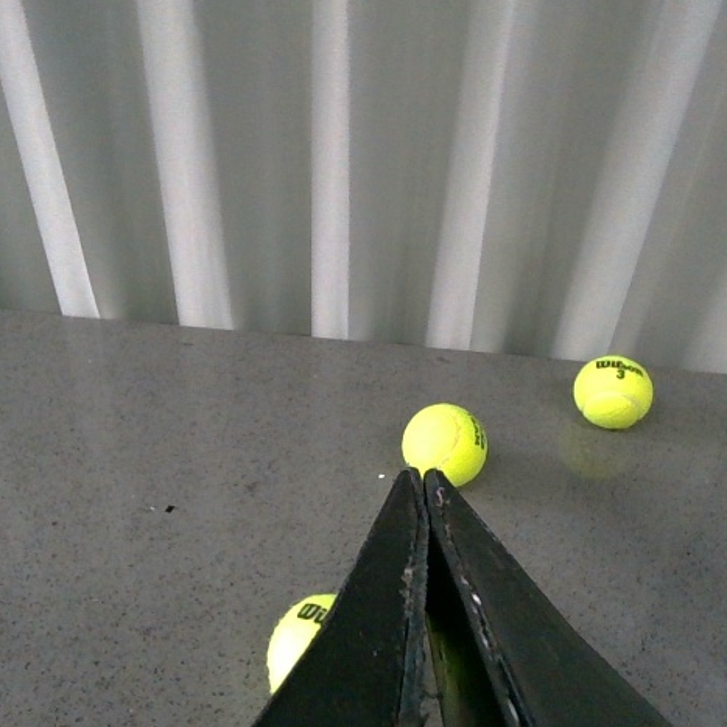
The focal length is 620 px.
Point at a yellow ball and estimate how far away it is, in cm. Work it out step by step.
Location: (442, 436)
Edge pixels: (406, 425), (484, 457)
Size in the image = sqrt((484 - 406)^2 + (457 - 425)^2) = 84 px
Actual size: about 6.5 cm
Distance from the camera = focal length * actual size / size in the image = 620 * 6.5 / 84 = 48.0 cm
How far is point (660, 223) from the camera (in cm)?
60.7
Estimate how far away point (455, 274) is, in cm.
65.8
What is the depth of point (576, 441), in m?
0.567
